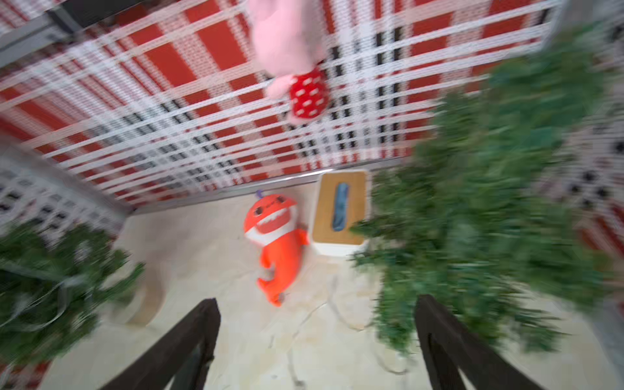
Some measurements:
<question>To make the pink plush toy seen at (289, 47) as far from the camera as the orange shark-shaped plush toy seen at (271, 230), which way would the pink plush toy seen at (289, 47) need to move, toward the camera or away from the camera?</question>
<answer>Away from the camera.</answer>
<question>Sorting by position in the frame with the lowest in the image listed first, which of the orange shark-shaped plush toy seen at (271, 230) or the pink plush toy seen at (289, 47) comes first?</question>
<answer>The orange shark-shaped plush toy.</answer>
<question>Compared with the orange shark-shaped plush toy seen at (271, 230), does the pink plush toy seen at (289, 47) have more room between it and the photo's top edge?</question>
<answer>No.</answer>
